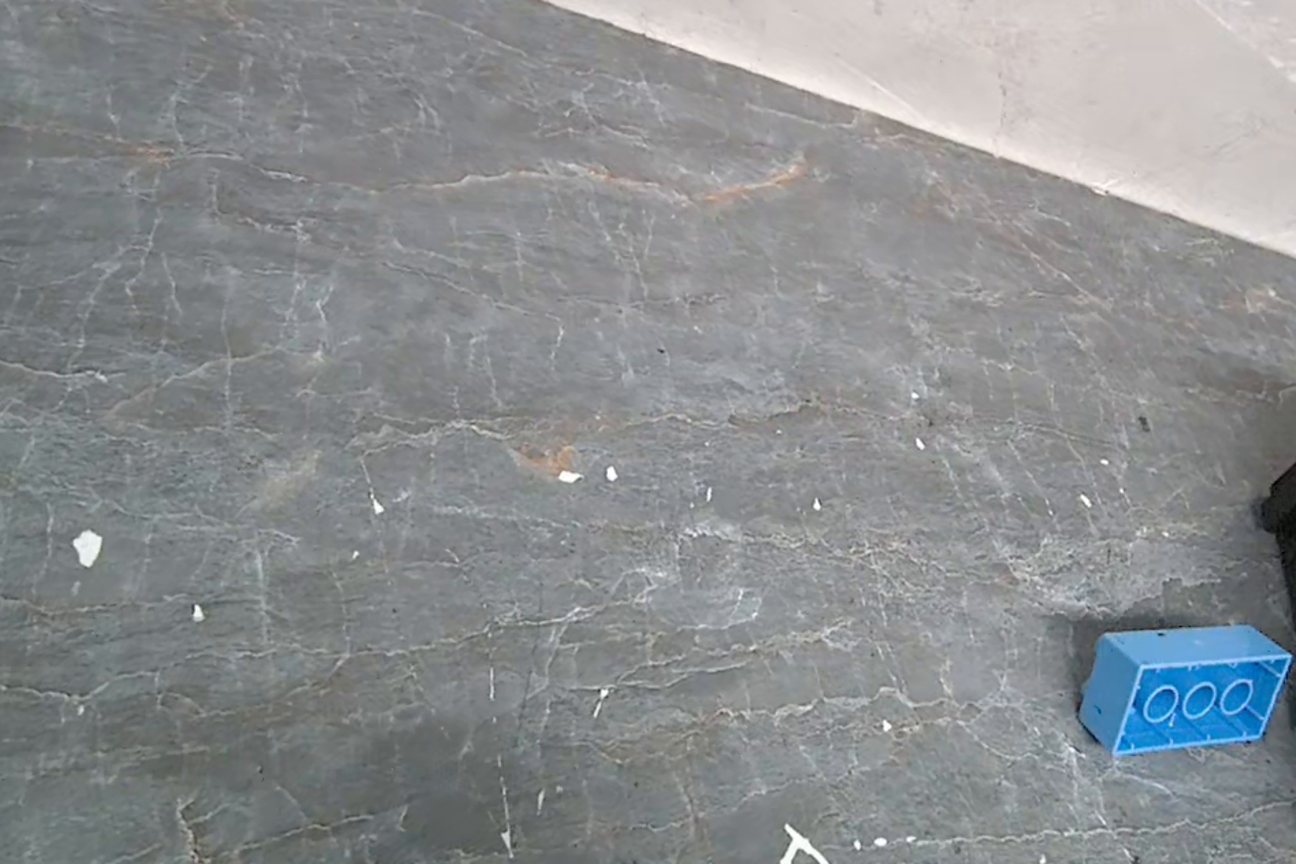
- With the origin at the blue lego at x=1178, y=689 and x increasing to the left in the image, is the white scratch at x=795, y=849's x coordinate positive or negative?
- Positive
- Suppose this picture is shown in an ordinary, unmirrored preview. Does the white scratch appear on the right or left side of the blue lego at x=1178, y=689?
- Left
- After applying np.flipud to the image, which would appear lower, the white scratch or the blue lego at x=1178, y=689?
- The blue lego
